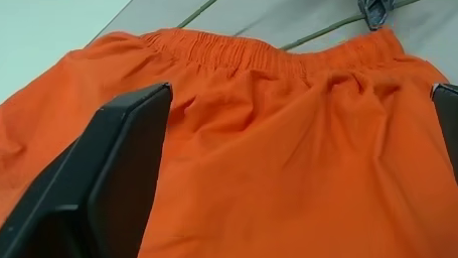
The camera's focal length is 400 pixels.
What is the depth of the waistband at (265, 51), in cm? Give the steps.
Actual size ≈ 20.9 cm
Edges: (158, 51), (403, 52)
Apparent size = √((403 − 158)² + (52 − 51)²) = 245 px
Depth = focal length × actual size ÷ apparent size = 400 × 20.9 ÷ 245 = 34.1 cm
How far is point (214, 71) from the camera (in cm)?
33.0
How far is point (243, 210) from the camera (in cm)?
23.9
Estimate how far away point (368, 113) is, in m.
0.272
